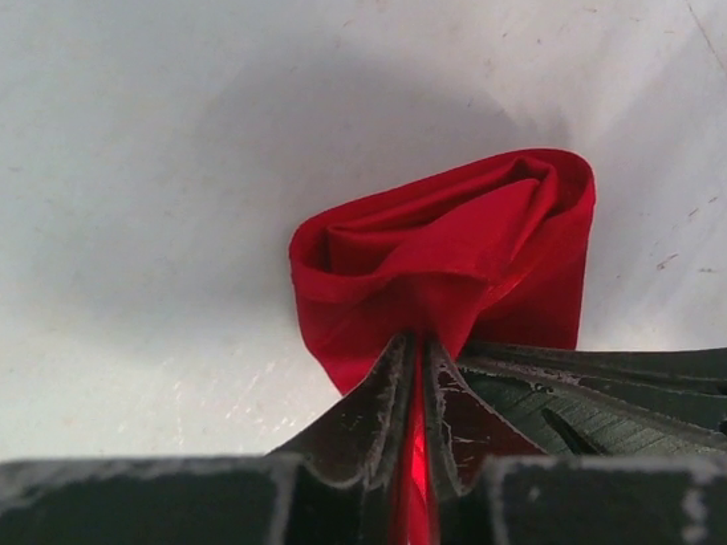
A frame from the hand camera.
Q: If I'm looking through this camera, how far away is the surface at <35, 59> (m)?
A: 0.11 m.
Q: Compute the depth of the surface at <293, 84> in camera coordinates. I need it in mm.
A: 125 mm.
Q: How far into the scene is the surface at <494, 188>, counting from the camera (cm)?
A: 15 cm.
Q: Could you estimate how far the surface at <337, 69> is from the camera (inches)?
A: 5 in.
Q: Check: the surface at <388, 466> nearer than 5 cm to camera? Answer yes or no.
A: No.
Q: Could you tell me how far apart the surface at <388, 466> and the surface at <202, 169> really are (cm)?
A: 8 cm.
